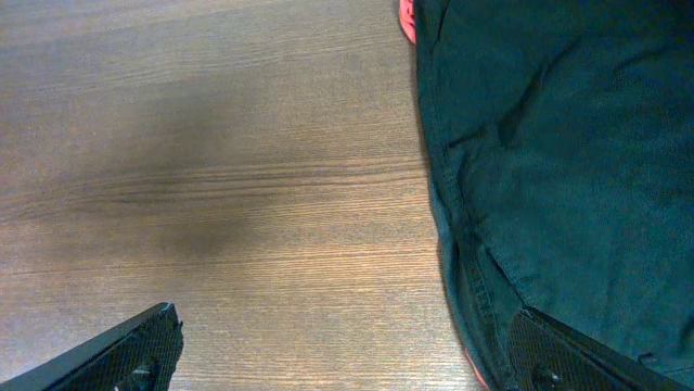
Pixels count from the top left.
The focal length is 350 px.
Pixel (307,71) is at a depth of 41.9 cm.
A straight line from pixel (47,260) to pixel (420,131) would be 42.1 cm long.
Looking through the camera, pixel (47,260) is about 37.4 cm away.
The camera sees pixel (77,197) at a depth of 39.8 cm.
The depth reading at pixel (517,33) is 36.2 cm.
